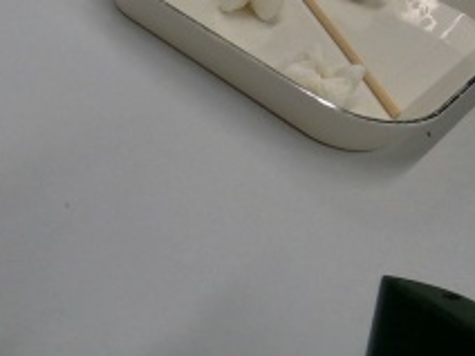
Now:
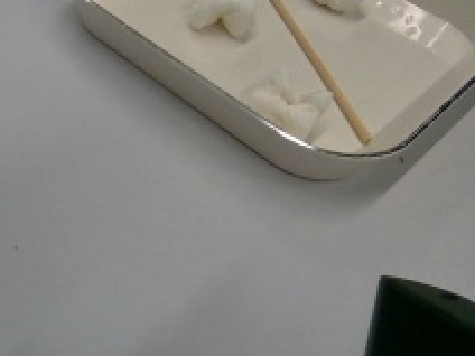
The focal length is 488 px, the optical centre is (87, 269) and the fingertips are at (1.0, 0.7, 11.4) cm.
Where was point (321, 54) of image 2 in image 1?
[346, 36]
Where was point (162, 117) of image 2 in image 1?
[199, 91]
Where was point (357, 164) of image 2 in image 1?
[390, 134]
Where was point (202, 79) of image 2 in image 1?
[241, 51]
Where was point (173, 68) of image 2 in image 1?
[212, 41]
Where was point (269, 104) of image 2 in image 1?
[304, 77]
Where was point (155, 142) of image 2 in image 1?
[194, 113]
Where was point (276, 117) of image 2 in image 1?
[312, 88]
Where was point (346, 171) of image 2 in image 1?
[378, 142]
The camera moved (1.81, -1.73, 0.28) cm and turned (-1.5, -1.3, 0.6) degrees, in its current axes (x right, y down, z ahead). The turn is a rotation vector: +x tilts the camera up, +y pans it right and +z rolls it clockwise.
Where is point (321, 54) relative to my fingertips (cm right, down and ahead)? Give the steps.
Match in image 1: (346, 36)
Lens distortion: small
With the camera's turn undone = (346, 36) rotated by (1.5, 1.3, -0.6) degrees = (361, 14)
Shift in x = 361 − 321 = 40 px
Pixels from centre = 361 − 87 = 274 px
Depth = (focal length × move right − pixels from centre × move ahead) ÷ shift = (488 × 1.81 − 274 × 0.28) ÷ 40 = (883.28 − 76.72) ÷ 40 = 806.56 ÷ 40 = 20.2 cm
Right of the camera ≈ 9.7 cm
Down from the camera ≈ -9.0 cm
Offset = (right, down, depth) − fingertips = (9.7, -9.0, 20.2) − (1.0, 0.7, 11.4) = (8.7, -9.7, 8.8) cm
Between the fingers? no
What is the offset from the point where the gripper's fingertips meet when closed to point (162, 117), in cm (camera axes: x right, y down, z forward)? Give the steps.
Match in image 1: (199, 91)
Lens distortion: small
With the camera's turn undone = (199, 91) rotated by (1.5, 1.3, -0.6) degrees = (210, 74)
Shift in x = 210 − 162 = 48 px
Pixels from centre = 210 − 87 = 123 px
Depth = (focal length × move right − pixels from centre × move ahead) ÷ shift = (488 × 1.81 − 123 × 0.28) ÷ 48 = (883.28 − 34.44) ÷ 48 = 848.84 ÷ 48 = 17.7 cm
Right of the camera = (x − centre x) × depth ÷ focal length = (162 − 87) × 17.7 ÷ 488 = 2.7 cm
Down from the camera = (y − centre y) × depth ÷ focal length = (117 − 269) × 17.7 ÷ 488 = -5.5 cm
Offset = (right, down, depth) − fingertips = (2.7, -5.5, 17.7) − (1.0, 0.7, 11.4) = (1.7, -6.2, 6.3) cm
Between the fingers? no
